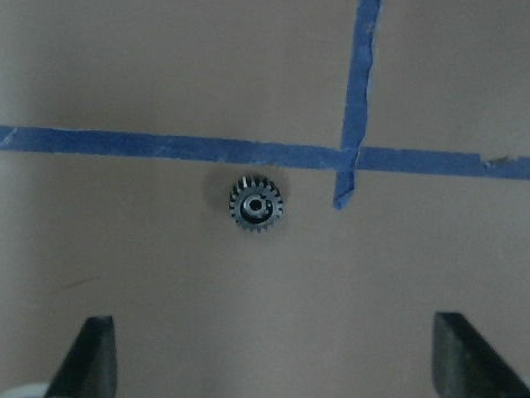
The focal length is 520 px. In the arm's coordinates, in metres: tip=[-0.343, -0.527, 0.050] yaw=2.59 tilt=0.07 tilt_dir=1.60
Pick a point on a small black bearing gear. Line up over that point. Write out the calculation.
Small black bearing gear: at (255, 204)
Where the gripper would land: (253, 246)
Offset right in the picture ≈ 0.000 m
Offset up in the picture ≈ 0.020 m
Picture right, in the arm's axes = (cos(yaw), sin(yaw)) = (cos(2.59), sin(2.59)) = (-0.852, 0.524)
Picture up, in the arm's axes = (-sin(yaw), cos(yaw)) = (-0.524, -0.852)
Move = offset right × picture right + offset up × picture up = 0.000 × (-0.852, 0.524) + 0.020 × (-0.524, -0.852) = (-0.010, -0.017) m
Goal = tip + move = (-0.343, -0.527) + (-0.010, -0.017) = (-0.353, -0.544) m
Length of the move = √((-0.010)² + (-0.017)²) = 0.01972 m
Lined up before the move (within 0.02 m)? 0.01972 < 0.02, so yes
